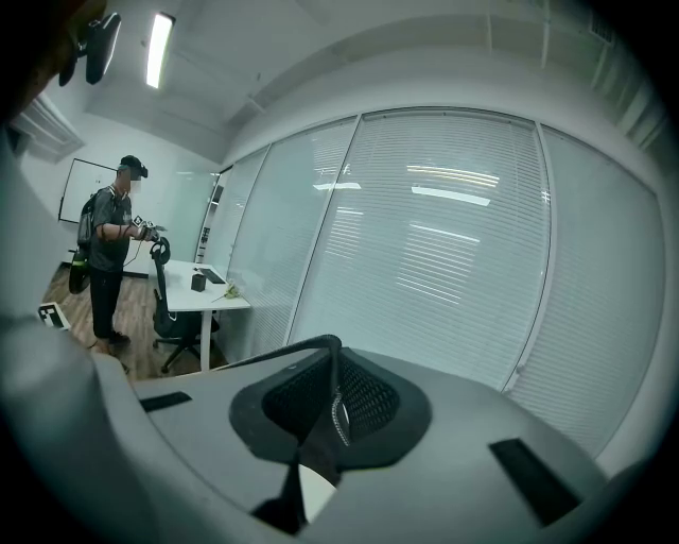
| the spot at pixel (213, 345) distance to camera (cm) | 154.3 |
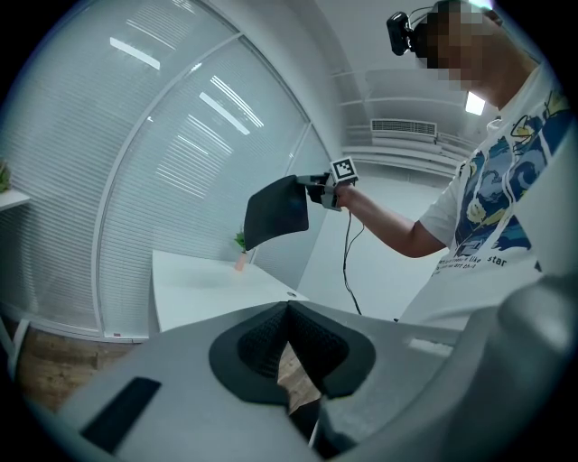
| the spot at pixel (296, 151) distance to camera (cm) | 135.2 |
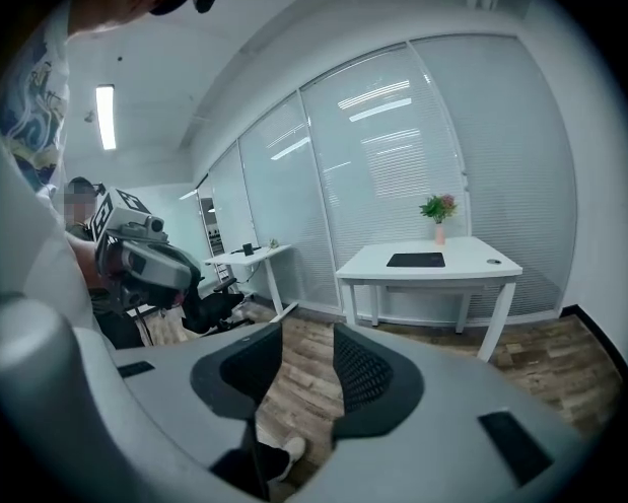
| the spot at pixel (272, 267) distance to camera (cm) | 209.0 |
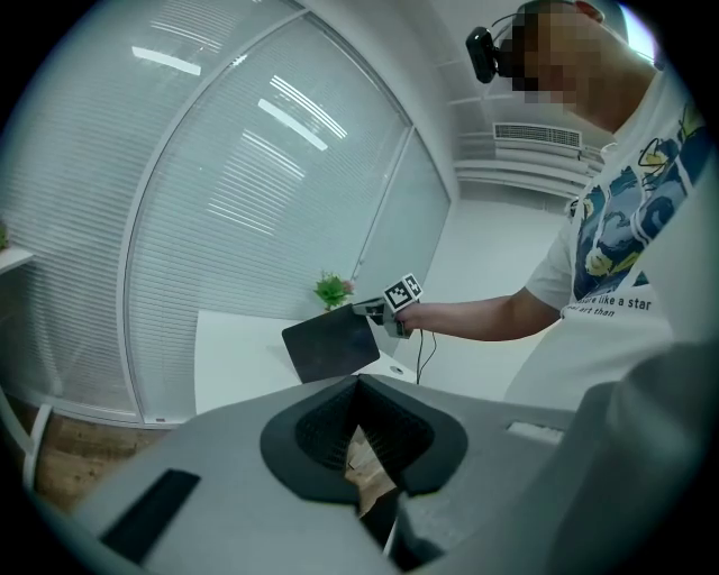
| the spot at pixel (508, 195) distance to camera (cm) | 171.3 |
